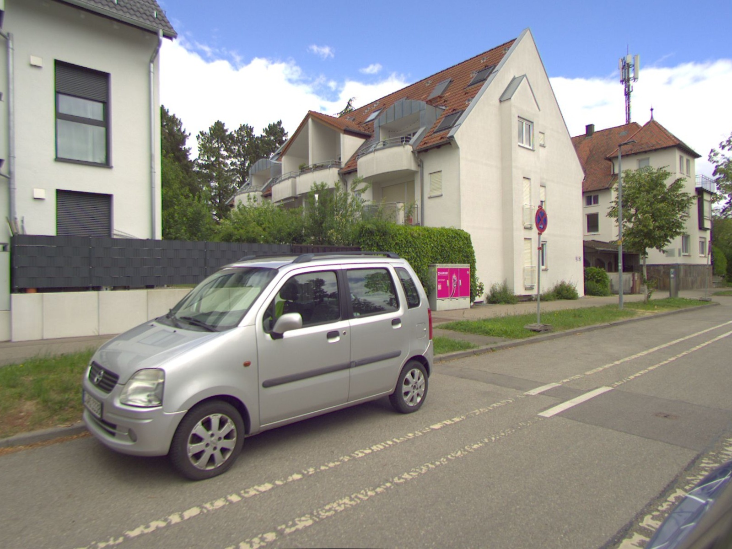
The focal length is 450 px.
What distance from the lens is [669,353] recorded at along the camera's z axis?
8.63m

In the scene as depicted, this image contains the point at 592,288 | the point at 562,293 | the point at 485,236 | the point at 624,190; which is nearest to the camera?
the point at 624,190

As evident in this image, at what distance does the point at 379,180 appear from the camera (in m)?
22.5

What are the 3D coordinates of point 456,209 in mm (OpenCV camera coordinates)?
(3676, -2564, 18750)

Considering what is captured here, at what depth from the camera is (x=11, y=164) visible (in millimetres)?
8946

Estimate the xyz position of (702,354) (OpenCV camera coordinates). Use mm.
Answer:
(6137, 1405, 8780)

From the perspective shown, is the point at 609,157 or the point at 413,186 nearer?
the point at 413,186

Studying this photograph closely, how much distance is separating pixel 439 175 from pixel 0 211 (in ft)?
49.8

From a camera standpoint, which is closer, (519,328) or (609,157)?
(519,328)

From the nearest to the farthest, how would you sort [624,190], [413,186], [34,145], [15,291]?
[15,291]
[34,145]
[624,190]
[413,186]

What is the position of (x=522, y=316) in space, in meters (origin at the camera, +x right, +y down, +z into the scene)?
(4.26, 1.11, 12.75)

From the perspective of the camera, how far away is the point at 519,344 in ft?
31.4

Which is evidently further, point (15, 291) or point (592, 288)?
point (592, 288)

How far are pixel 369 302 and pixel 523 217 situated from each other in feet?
54.6

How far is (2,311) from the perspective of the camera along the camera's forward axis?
8.25 meters

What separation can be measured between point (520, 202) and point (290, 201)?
45.0 feet

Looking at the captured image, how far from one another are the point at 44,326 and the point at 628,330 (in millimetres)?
13525

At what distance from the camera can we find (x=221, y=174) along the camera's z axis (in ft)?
164

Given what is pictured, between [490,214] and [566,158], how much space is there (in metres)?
7.98

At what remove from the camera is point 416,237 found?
605 inches

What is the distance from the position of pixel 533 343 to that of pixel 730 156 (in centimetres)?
3562

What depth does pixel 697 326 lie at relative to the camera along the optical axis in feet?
42.4

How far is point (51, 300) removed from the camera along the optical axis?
28.4 feet
